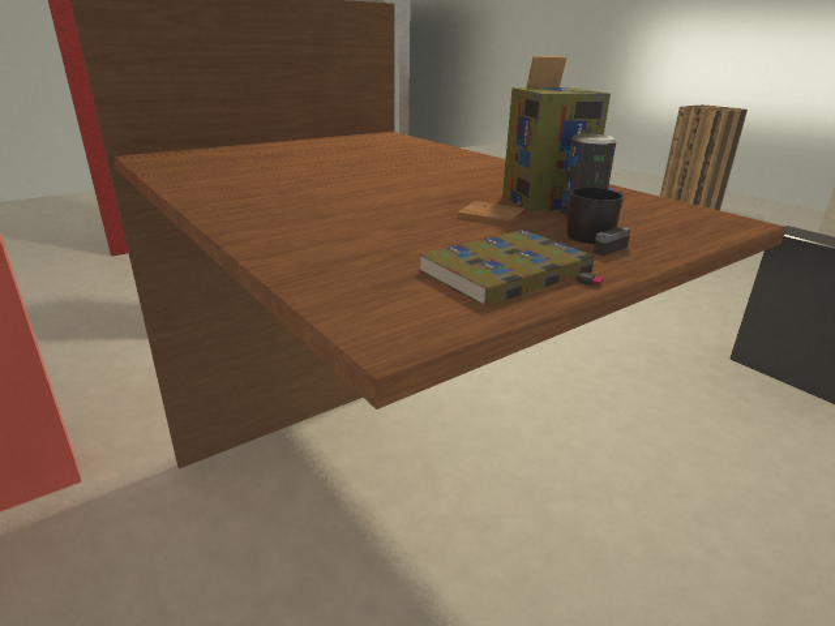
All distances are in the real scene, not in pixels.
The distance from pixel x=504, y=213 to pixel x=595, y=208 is 15.7 cm.
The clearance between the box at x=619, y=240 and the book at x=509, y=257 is 5.5 cm.
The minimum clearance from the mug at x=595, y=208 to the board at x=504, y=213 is 8.2 cm.
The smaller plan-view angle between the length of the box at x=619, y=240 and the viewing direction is 51°.
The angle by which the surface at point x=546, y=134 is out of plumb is 0°.
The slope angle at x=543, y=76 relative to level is 75°.
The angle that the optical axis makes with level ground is 27°.
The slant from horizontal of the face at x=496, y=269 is 0°.
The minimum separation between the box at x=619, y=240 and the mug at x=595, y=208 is 1.0 cm.
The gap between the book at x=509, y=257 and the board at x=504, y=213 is 8.0 cm.
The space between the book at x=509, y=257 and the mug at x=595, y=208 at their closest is 7.3 cm.
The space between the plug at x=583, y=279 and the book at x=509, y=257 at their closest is 0.5 cm.
